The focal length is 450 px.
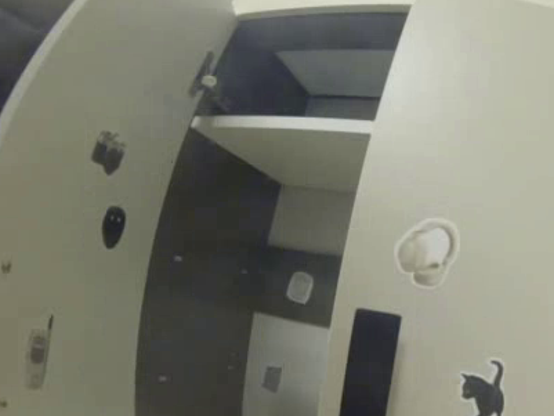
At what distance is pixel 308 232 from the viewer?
0.674 metres

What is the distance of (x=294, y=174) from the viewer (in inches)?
24.93

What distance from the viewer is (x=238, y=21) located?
525mm

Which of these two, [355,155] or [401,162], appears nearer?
[401,162]

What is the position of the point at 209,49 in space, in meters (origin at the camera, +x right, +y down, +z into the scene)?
(-0.094, -0.206, 0.491)

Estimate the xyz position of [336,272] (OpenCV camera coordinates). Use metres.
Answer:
(0.086, 0.108, 0.642)

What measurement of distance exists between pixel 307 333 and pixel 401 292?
373mm

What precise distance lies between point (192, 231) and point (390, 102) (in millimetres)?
297

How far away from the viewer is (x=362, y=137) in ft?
1.409

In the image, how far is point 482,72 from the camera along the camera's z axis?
319 mm

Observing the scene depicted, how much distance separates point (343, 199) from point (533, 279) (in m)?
0.411

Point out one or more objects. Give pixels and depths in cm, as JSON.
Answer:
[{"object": "shelves", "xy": [294, 144], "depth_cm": 50.1}]

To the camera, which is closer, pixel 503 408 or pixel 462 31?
pixel 503 408

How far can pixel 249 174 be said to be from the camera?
0.626m

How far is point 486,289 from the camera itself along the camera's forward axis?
27.7 cm

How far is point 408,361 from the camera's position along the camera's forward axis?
0.927 feet

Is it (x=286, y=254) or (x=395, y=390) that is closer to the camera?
(x=395, y=390)

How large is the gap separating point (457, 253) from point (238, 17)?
0.430 metres
